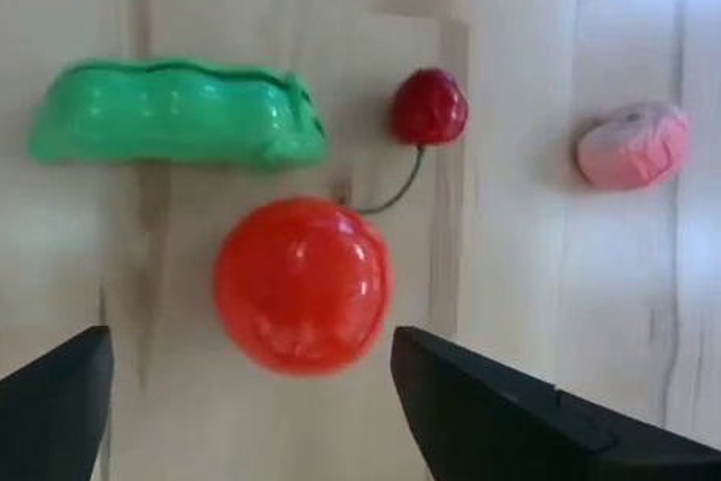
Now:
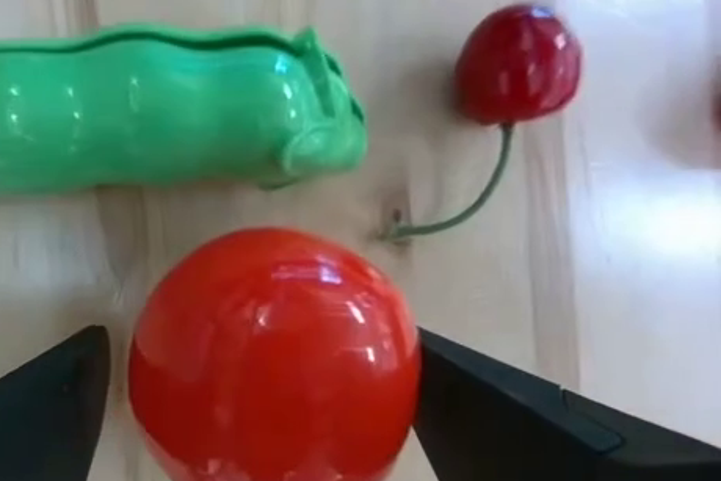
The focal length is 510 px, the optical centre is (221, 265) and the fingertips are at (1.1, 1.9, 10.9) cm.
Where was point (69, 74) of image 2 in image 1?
[137, 87]
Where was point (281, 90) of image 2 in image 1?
[269, 110]
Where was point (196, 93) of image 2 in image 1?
[216, 107]
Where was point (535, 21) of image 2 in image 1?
[442, 82]
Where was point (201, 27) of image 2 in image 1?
[221, 60]
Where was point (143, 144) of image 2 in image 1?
[179, 137]
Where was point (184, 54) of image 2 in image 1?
[210, 80]
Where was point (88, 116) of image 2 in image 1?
[147, 115]
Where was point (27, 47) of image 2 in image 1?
[111, 66]
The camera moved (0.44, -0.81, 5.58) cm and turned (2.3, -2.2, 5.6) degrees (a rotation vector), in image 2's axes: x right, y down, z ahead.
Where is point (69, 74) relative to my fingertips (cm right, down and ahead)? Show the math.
Same point in image 1: (137, 87)
Lens distortion: small
Without the rotation = (137, 87) rotated by (-2.3, 2.2, -5.6) degrees = (142, 119)
Shift in x = 142 − 69 = 73 px
Pixels from centre = 142 − 221 = -79 px
Depth = (focal length × move right − pixels from centre × move ahead) / shift = (510 × 0.44 − (-79) × 5.58) / 73 = (224.4 − (-440.82)) / 73 = 665.22 / 73 = 9.1 cm
Right of the camera = (x − centre x) × depth / focal length = (69 − 221) × 9.1 / 510 = -2.7 cm
Down from the camera = (y − centre y) × depth / focal length = (74 − 265) × 9.1 / 510 = -3.4 cm
From the fingertips = (right, down, depth) − fingertips = (-2.7, -3.4, 9.1) − (1.1, 1.9, 10.9) = (-3.8, -5.3, -1.8) cm
Would closing now pinch that exact spot? no
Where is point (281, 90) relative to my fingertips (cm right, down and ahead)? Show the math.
Same point in image 1: (269, 110)
Lens distortion: small
Without the rotation = (269, 110) rotated by (-2.3, 2.2, -5.6) degrees = (274, 127)
Shift in y = 127 − 90 = 37 px
Pixels from centre = 127 − 265 = -138 px
Depth = (focal length × move down − pixels from centre × move ahead) / shift = (510 × (-0.81) − (-138) × 5.58) / 37 = (-413.1 − (-770.04)) / 37 = 356.94 / 37 = 9.6 cm
Right of the camera = (x − centre x) × depth / focal length = (281 − 221) × 9.6 / 510 = 1.1 cm
Down from the camera = (y − centre y) × depth / focal length = (90 − 265) × 9.6 / 510 = -3.3 cm
From the fingertips = (right, down, depth) − fingertips = (1.1, -3.3, 9.6) − (1.1, 1.9, 10.9) = (0.0, -5.2, -1.3) cm
Would closing now pinch that exact spot? no
